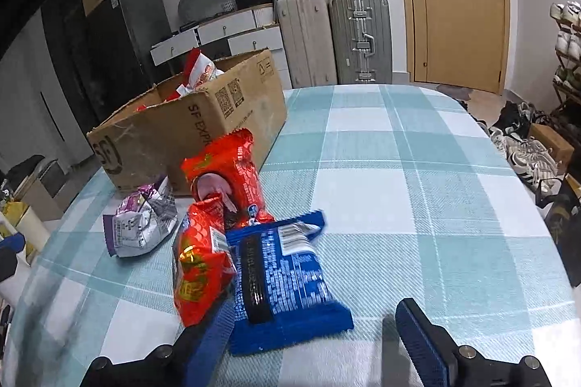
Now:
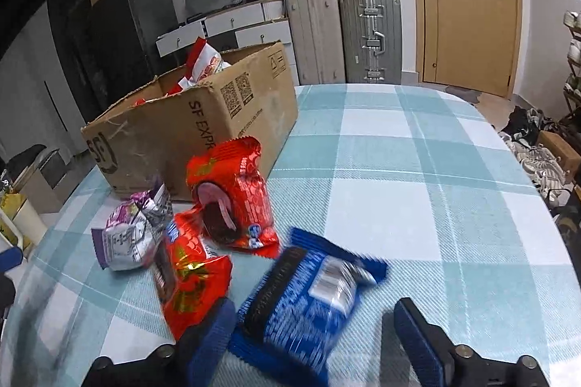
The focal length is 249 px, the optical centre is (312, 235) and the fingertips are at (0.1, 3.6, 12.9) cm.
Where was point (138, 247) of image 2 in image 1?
[143, 233]
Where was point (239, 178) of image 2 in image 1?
[237, 163]
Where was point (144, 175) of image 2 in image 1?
[147, 175]
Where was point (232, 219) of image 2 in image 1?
[233, 202]
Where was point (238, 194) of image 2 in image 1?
[237, 177]
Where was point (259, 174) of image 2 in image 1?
[253, 162]
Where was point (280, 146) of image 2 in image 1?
[270, 144]
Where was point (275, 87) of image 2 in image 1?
[264, 91]
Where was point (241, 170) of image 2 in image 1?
[238, 157]
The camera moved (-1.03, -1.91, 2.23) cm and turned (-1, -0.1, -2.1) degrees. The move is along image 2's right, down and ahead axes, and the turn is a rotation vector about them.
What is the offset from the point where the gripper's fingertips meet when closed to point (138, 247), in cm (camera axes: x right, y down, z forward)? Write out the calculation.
Same point in image 1: (143, 233)
Lens distortion: too large to triangulate
Estimated depth: about 16.2 cm
Right of the camera: about -13.9 cm
Down from the camera: about 0.9 cm
From the fingertips = (right, down, depth) - fingertips = (-13.9, 0.9, 16.2) - (0.1, 3.6, 12.9) = (-14.0, -2.7, 3.3) cm
Is that point where the fingertips would close? no
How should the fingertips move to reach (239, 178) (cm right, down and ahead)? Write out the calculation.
Same point in image 1: (237, 163)
Lens distortion: too large to triangulate
Estimated depth: about 14.4 cm
Right of the camera: about -4.5 cm
Down from the camera: about -3.5 cm
From the fingertips = (right, down, depth) - fingertips = (-4.5, -3.5, 14.4) - (0.1, 3.6, 12.9) = (-4.6, -7.1, 1.5) cm
Is that point where the fingertips would close? no
